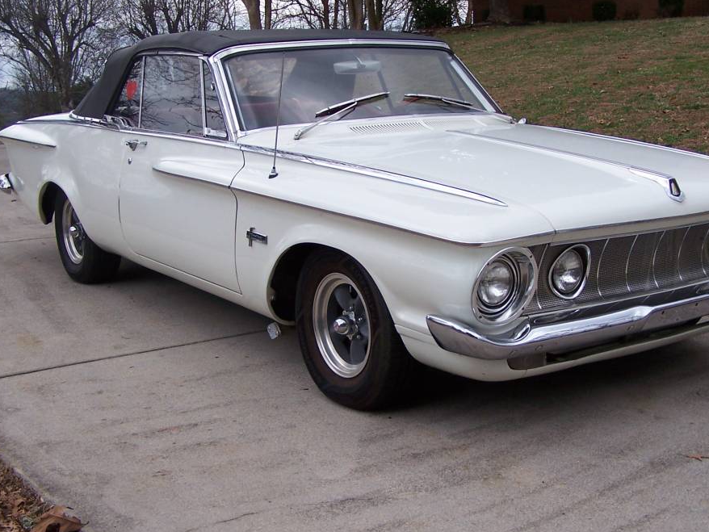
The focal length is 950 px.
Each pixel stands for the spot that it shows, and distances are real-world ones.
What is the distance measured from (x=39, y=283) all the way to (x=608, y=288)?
4152mm

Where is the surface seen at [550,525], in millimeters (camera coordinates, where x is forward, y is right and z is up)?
(3074, 637, -843)

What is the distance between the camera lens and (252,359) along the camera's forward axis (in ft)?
16.0

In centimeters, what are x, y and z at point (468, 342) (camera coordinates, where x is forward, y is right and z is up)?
(337, 41, -27)

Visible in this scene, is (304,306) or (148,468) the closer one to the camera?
(148,468)

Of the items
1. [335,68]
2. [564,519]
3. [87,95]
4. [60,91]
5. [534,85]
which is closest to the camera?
[564,519]

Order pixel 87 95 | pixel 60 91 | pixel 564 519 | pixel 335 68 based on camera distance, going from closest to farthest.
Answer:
pixel 564 519
pixel 335 68
pixel 87 95
pixel 60 91

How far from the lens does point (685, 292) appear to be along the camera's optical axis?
12.9ft

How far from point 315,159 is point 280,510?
5.35 feet

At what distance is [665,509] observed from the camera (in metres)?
3.12

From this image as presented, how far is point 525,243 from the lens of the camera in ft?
11.0

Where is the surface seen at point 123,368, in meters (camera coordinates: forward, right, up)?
(4.75, -1.14, -0.50)

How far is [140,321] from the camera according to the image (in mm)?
5566

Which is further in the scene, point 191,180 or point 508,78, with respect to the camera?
point 508,78

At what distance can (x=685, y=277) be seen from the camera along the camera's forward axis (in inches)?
157

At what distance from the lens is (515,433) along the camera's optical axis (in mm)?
3809

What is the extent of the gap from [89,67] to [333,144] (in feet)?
125

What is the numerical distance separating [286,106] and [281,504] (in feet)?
7.28

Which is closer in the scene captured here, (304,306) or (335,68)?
(304,306)

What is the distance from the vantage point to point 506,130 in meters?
5.02

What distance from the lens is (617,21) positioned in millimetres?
18978

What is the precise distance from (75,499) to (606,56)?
11924 mm

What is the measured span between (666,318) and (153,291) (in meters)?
3.59
